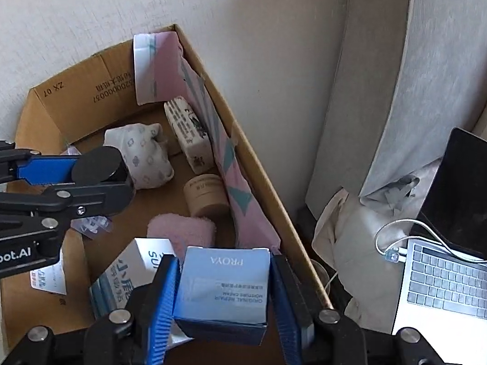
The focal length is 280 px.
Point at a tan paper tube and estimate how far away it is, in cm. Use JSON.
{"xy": [205, 193], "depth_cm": 22.0}
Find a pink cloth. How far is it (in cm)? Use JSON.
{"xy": [180, 236], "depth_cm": 20.3}
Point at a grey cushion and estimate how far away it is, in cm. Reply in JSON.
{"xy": [417, 41], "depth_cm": 20.4}
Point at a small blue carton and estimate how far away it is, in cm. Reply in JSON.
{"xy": [224, 291], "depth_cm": 10.8}
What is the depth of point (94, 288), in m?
0.186
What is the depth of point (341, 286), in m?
0.576
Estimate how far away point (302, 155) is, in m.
0.530
